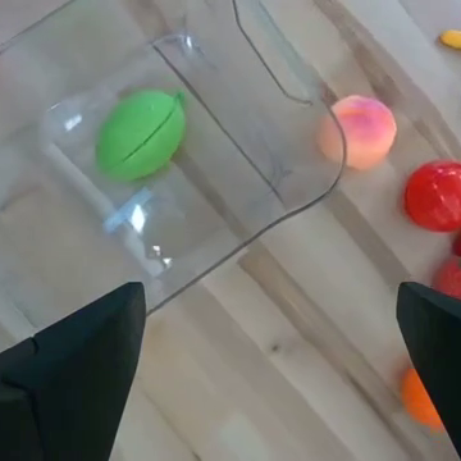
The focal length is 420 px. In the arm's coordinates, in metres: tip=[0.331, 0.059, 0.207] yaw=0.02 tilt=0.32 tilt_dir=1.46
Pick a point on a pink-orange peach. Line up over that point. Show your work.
Pink-orange peach: at (360, 128)
Going straight down, the gripper lands at: (244, 241)
Offset right in the image ≈ 0.078 m
Offset up in the image ≈ 0.080 m
Image right, in the arm's axes = (cos(yaw), sin(yaw)) = (cos(0.02), sin(0.02)) = (1.000, 0.020)
Image up, in the arm's axes = (-sin(yaw), cos(yaw)) = (-0.020, 1.000)
Move = offset right × image right + offset up × image up = 0.078 × (1.000, 0.020) + 0.080 × (-0.020, 1.000) = (0.076, 0.082) m
Goal = tip + move = (0.331, 0.059) + (0.076, 0.082) = (0.407, 0.141) m
Distance to move = √(0.076² + 0.082²) = 0.112 m
Lined up before the move (within 0.02 m)? 0.112 ≥ 0.02, so no
